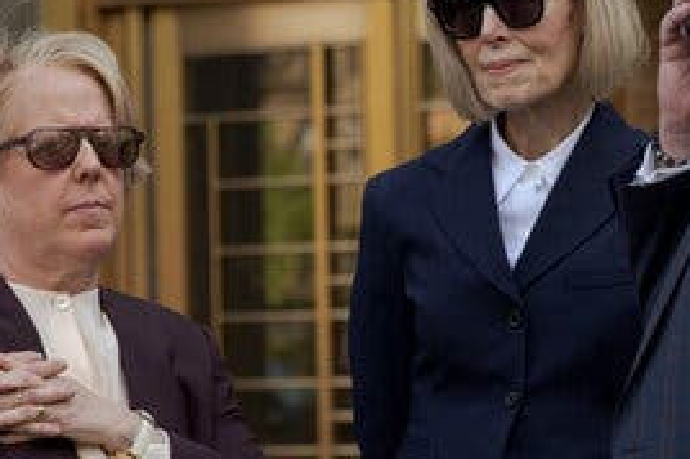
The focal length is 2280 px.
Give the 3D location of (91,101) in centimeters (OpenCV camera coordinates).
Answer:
(-39, -20, 352)

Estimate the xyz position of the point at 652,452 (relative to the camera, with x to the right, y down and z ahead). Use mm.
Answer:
(362, 262, 2672)

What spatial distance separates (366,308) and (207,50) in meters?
4.72

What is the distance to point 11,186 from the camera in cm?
348

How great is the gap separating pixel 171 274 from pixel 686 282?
19.0ft

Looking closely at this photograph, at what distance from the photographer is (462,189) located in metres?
3.70

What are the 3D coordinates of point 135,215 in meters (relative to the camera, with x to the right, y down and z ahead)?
(-0.78, -0.05, 8.44)

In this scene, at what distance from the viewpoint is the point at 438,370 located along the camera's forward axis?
11.8 ft

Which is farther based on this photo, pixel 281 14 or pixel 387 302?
pixel 281 14

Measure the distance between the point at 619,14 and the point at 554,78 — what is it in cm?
15

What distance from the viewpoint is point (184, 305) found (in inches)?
330

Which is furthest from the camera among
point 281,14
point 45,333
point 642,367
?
point 281,14

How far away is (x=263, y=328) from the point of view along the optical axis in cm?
832

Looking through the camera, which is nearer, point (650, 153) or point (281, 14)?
point (650, 153)

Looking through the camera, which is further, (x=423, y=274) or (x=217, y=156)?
(x=217, y=156)

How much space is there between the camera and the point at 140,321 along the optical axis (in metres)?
3.61

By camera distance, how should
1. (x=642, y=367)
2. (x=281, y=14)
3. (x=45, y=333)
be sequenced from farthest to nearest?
(x=281, y=14) > (x=45, y=333) > (x=642, y=367)

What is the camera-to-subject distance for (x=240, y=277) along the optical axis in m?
8.35

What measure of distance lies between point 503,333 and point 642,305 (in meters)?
0.30

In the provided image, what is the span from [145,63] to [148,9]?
0.66 feet

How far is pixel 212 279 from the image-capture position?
8.37 metres

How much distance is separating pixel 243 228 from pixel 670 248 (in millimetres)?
5274

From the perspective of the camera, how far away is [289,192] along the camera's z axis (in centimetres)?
827
